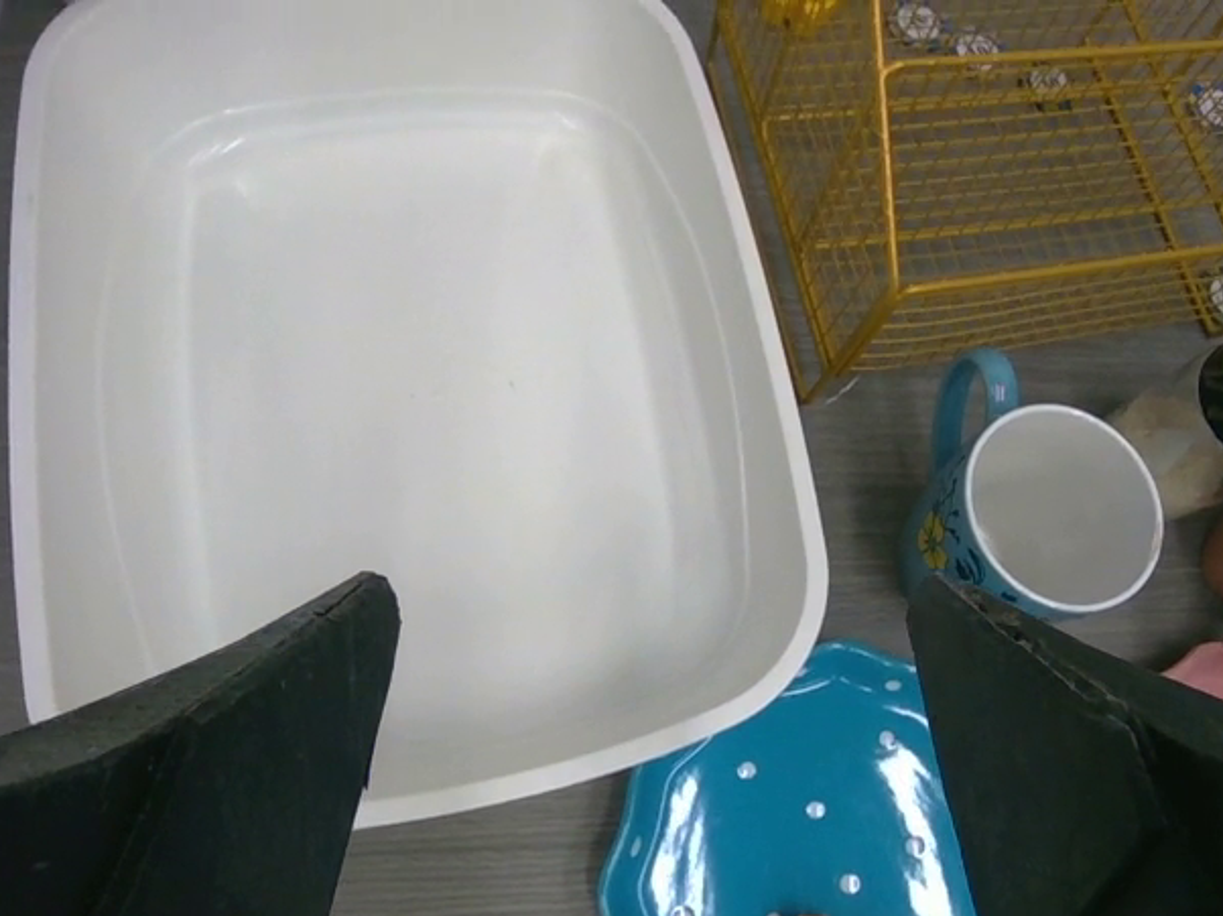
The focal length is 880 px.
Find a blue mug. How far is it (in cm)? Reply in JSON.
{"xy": [1035, 522], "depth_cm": 39.2}
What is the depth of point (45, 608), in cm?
28.1
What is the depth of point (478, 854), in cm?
35.5
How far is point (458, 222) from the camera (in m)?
0.438
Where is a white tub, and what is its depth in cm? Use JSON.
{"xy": [395, 346], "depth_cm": 41.3}
